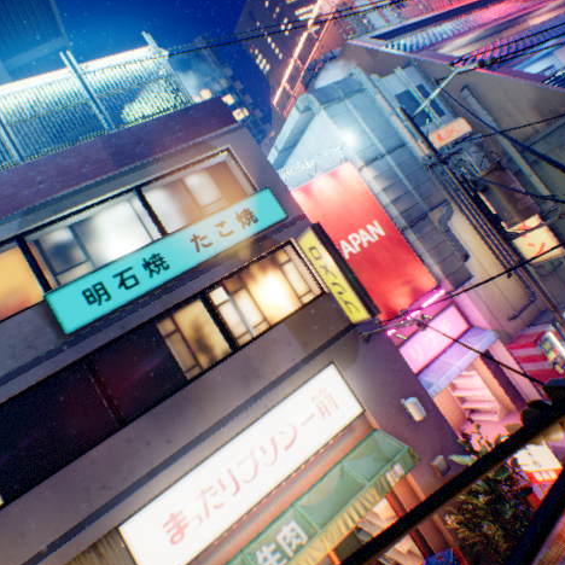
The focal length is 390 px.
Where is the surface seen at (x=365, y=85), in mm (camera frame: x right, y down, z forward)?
(3025, -7387, 14305)

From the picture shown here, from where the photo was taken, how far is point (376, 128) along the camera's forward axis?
1375cm

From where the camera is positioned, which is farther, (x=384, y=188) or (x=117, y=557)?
(x=384, y=188)

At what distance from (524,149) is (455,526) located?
8.74 meters

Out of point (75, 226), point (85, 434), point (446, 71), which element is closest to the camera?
point (85, 434)

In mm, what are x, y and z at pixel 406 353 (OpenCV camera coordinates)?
(3816, 2166, 12659)

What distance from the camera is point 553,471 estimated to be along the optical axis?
945 cm

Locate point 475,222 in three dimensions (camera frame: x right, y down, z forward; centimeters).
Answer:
(686, -221, 1449)

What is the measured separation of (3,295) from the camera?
25.6 feet

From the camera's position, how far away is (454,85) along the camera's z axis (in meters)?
17.0

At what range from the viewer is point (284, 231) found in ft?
32.2

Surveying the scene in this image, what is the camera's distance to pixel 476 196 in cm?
1091

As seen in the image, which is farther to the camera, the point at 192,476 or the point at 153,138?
the point at 153,138

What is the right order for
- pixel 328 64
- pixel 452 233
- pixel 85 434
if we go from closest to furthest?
pixel 85 434 < pixel 452 233 < pixel 328 64

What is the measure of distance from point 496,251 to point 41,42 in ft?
75.2

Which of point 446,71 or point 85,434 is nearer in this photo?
point 85,434

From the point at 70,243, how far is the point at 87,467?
4773mm

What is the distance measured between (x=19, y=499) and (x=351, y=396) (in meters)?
6.86

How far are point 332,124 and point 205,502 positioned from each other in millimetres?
11617

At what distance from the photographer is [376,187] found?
517 inches

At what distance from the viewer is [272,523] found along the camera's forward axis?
8.04 metres

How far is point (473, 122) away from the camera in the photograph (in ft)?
56.5

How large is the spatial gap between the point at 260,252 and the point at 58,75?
6.69 metres
